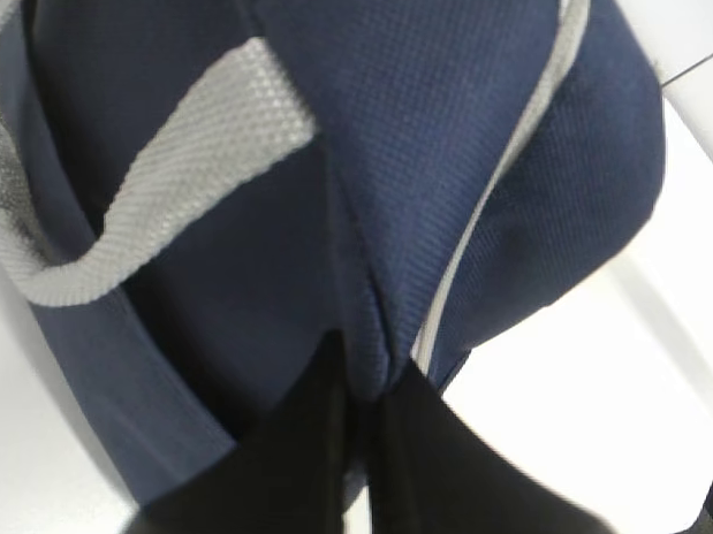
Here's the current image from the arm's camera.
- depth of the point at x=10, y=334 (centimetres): 21.0
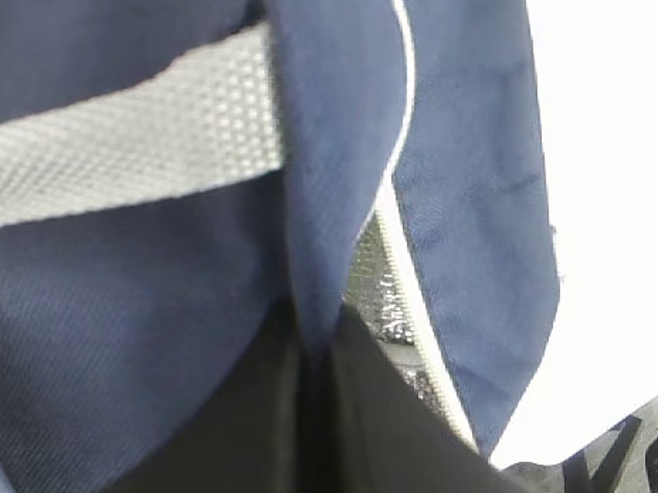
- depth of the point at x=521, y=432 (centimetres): 49.4
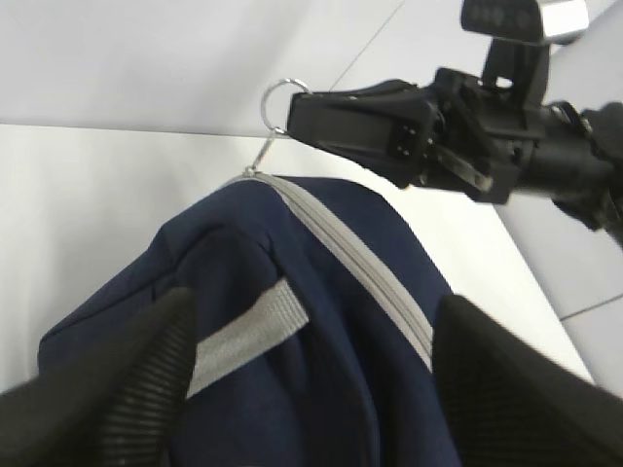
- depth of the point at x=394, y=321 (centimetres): 17.6
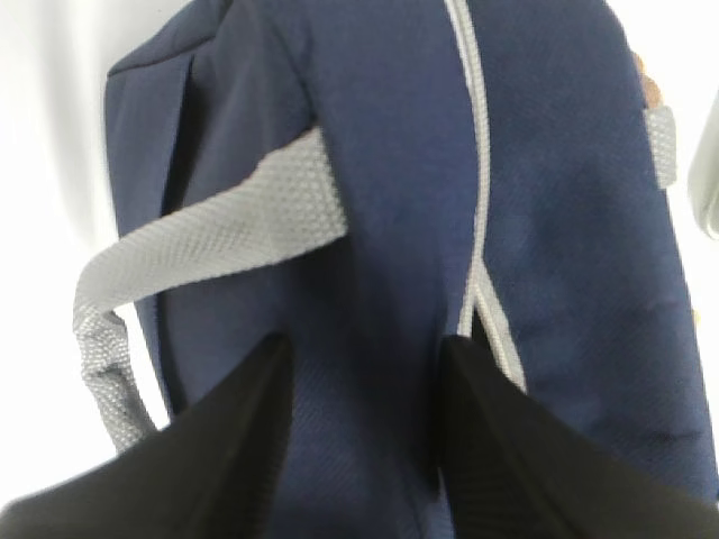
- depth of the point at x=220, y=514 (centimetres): 6.3
